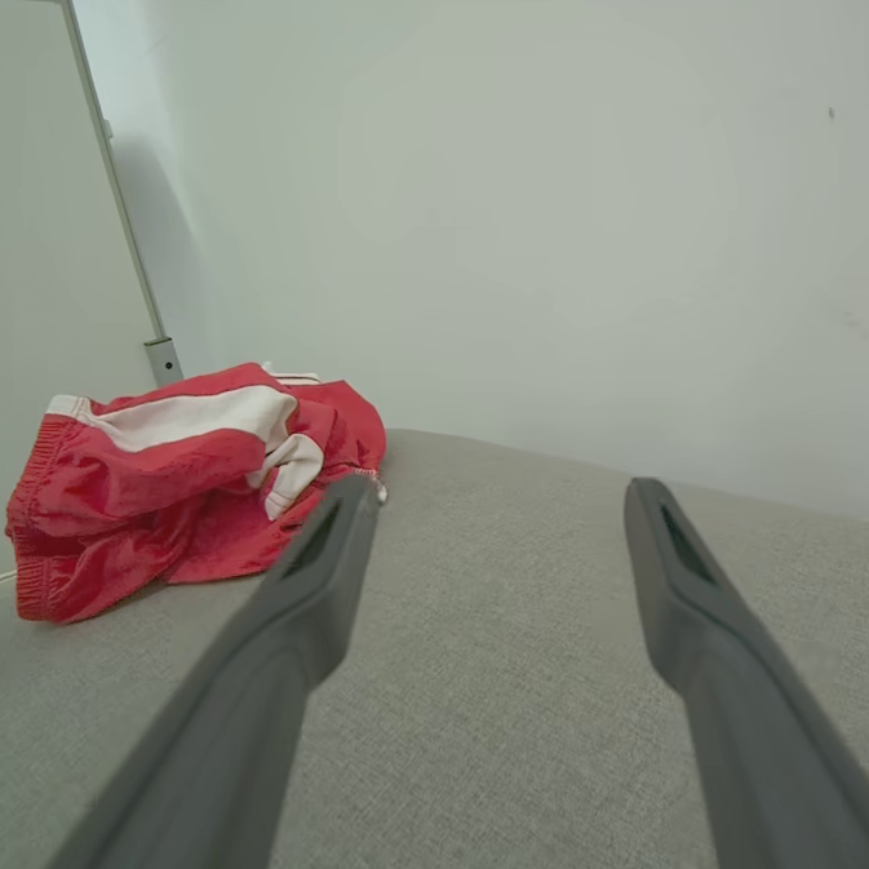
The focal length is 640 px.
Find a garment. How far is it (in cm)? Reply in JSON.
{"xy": [178, 482], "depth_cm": 35.1}
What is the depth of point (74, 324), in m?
0.892
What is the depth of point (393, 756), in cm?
24.0
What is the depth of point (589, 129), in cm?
58.9
